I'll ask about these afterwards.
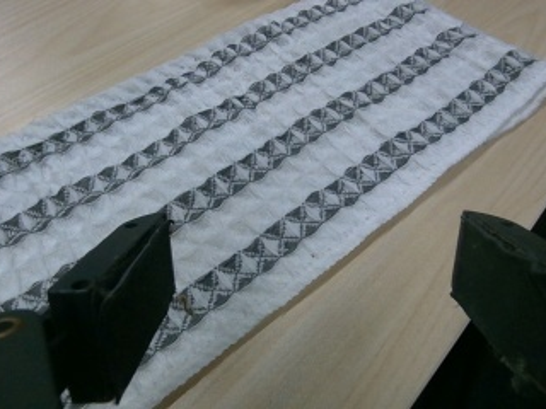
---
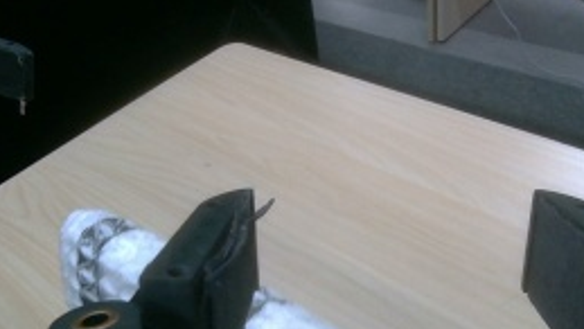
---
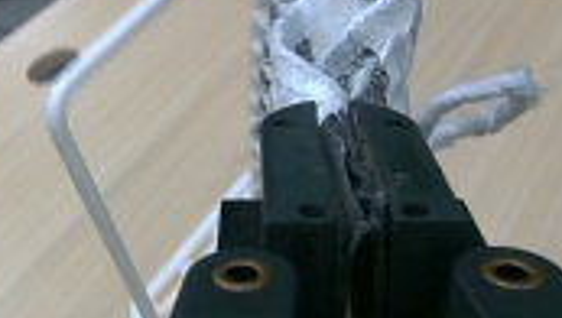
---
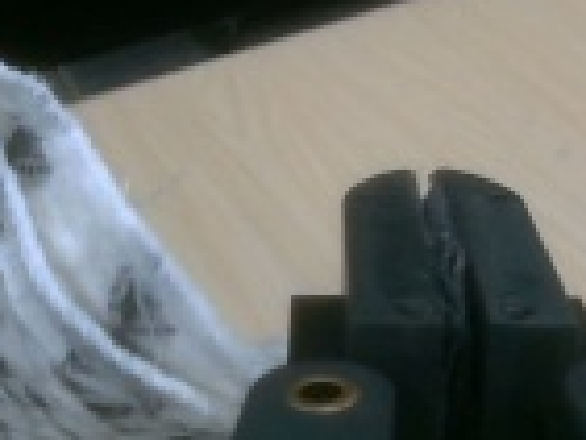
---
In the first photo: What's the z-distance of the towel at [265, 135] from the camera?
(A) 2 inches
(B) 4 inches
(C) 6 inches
(C)

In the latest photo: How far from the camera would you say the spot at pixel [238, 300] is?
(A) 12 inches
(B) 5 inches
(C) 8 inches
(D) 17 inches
(D)

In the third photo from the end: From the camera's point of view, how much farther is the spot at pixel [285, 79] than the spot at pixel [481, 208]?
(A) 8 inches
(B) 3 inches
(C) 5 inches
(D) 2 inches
(A)

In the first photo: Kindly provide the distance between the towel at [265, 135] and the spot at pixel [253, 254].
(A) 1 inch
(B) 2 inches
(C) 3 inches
(B)

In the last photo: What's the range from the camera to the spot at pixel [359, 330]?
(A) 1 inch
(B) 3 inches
(B)

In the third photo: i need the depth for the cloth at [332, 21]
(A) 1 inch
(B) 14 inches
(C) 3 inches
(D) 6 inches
(D)

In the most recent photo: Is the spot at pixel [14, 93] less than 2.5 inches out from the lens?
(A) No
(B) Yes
(A)

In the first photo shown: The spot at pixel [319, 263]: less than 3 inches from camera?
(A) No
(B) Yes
(A)

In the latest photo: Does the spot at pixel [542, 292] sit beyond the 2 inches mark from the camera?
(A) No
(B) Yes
(B)

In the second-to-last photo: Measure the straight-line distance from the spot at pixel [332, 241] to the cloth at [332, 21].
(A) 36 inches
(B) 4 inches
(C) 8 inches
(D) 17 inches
(B)

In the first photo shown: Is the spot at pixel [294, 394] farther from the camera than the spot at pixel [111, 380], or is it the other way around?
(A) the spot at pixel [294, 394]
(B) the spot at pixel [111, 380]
(A)

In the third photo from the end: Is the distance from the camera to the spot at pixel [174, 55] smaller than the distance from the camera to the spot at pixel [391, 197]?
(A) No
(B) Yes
(A)

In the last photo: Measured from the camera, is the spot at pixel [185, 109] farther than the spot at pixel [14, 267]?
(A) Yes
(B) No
(A)

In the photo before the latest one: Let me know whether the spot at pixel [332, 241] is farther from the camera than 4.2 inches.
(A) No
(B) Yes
(A)

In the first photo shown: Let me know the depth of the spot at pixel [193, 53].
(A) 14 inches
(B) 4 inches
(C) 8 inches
(C)

